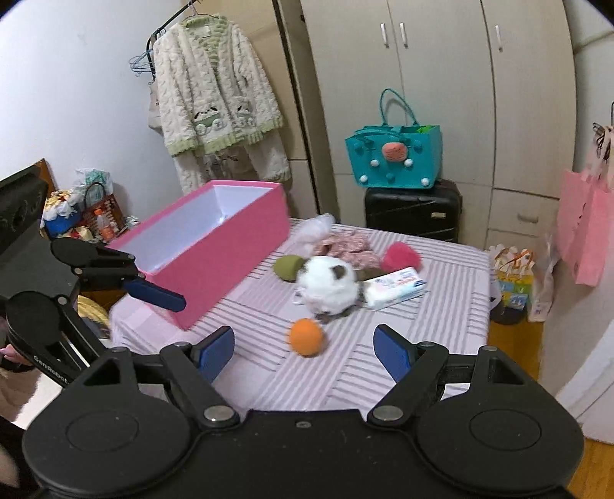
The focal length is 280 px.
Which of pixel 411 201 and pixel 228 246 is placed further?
pixel 411 201

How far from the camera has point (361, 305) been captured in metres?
0.378

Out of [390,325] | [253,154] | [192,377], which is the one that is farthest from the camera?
[253,154]

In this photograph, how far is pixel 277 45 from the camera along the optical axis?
41.10 inches

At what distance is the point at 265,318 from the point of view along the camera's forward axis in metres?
0.389

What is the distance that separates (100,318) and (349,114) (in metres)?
1.310

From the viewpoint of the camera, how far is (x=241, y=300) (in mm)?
429

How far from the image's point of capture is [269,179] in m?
1.438

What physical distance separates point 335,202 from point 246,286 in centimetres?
110.2

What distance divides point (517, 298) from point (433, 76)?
951 millimetres

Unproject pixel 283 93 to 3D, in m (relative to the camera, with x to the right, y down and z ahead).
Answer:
(-0.094, -0.847, 1.208)

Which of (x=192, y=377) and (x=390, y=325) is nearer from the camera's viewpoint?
(x=192, y=377)

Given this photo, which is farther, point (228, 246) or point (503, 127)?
point (503, 127)

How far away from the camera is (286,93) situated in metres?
1.199

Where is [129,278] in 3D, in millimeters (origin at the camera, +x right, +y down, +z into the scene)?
(-145, 9, 208)

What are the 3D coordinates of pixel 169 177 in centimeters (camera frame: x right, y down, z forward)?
(-83.7, -56.7, 159.7)

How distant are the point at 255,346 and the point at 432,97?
3.334 feet

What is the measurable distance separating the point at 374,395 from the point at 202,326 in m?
0.257

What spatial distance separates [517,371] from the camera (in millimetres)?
64

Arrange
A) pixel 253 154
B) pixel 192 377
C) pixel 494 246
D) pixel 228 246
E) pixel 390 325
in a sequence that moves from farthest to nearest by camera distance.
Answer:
1. pixel 253 154
2. pixel 494 246
3. pixel 228 246
4. pixel 390 325
5. pixel 192 377

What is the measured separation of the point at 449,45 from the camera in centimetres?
66.7

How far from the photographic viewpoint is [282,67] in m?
1.117

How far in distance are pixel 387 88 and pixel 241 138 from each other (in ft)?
2.124
